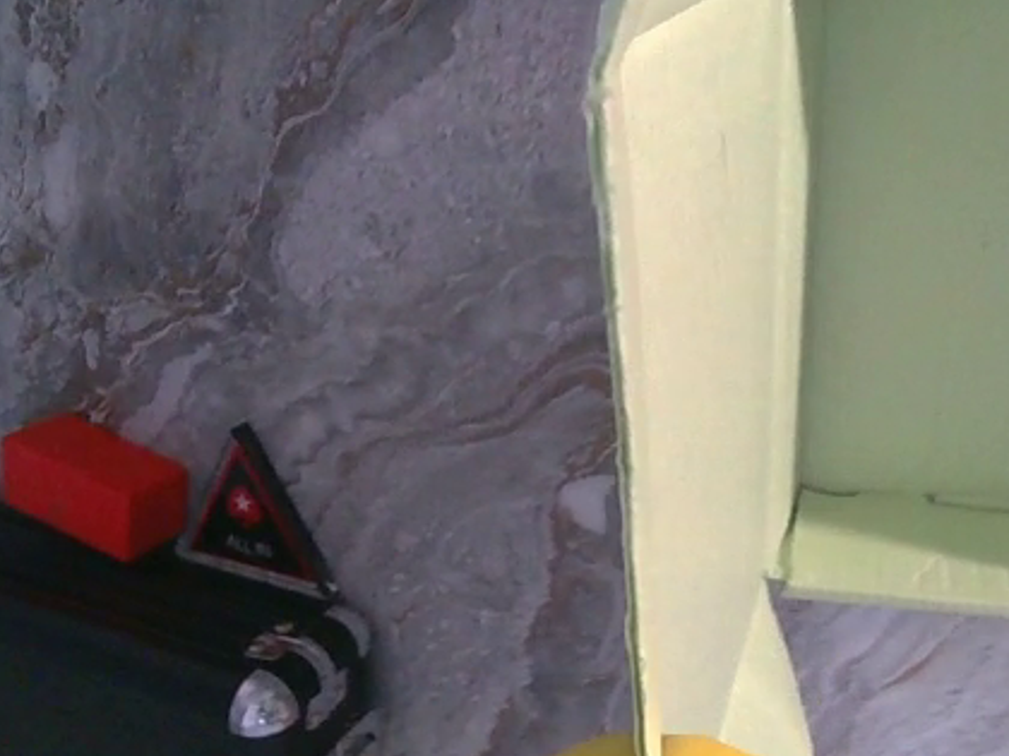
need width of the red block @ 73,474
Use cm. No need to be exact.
4 centimetres.
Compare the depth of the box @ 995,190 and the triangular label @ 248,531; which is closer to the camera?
The box.
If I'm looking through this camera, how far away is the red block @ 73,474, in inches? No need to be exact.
13 inches.
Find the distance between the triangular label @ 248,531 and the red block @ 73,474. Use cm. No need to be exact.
6 centimetres.
